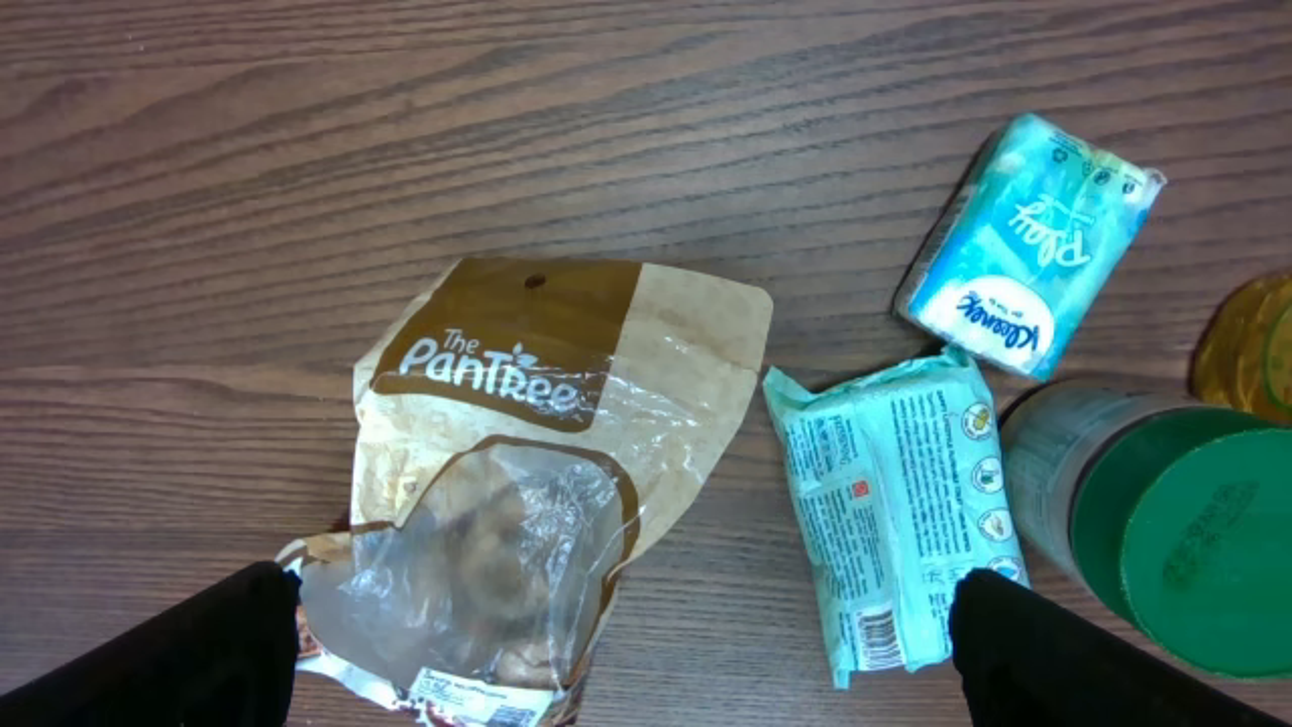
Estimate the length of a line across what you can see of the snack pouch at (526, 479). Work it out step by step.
True size ≈ 10.9 cm
Edge pixels: (355, 410), (662, 534)
Size in pixels = √((662 − 355)² + (534 − 410)²) = 331 px
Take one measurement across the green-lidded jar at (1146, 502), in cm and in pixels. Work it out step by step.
True size ≈ 6.8 cm
Edge pixels: (1146, 394), (1146, 635)
Size in pixels = 635 − 394 = 241 px
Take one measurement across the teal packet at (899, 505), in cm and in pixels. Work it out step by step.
True size ≈ 6.8 cm
Edge pixels: (803, 529), (1001, 481)
Size in pixels = √((1001 − 803)² + (529 − 481)²) = 204 px
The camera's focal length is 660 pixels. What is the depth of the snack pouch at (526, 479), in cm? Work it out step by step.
Distance from the camera = focal length × true size / size in pixels = 660 × 10.9 / 331 = 21.7 cm
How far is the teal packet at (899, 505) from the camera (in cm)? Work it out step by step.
Distance from the camera = focal length × true size / size in pixels = 660 × 6.8 / 204 = 22.0 cm
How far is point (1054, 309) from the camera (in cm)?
21.1
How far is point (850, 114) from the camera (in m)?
0.237
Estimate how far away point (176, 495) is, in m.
0.284
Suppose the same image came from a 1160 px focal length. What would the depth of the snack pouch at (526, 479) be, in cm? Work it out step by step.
Distance from the camera = focal length × true size / size in pixels = 1160 × 10.9 / 331 = 38.2 cm
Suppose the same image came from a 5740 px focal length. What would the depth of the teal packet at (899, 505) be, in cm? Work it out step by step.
Distance from the camera = focal length × true size / size in pixels = 5740 × 6.8 / 204 = 191.3 cm
